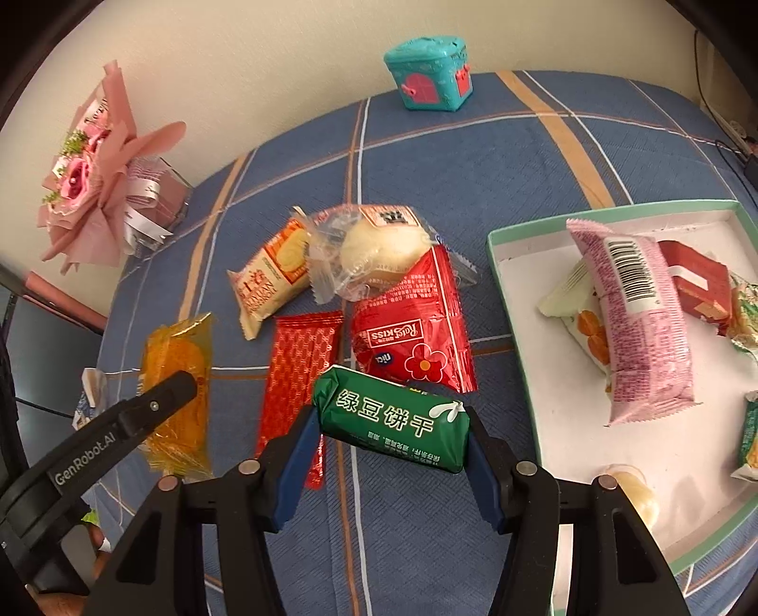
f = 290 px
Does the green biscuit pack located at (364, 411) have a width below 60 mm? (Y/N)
Y
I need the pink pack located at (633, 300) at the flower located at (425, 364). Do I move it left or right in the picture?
left
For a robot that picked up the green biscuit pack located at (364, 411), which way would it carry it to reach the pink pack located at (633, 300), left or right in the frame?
right
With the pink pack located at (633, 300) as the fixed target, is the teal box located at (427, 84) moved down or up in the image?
down
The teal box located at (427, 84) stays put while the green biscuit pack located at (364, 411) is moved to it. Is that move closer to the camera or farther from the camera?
farther
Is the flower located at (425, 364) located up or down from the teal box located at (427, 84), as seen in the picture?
down
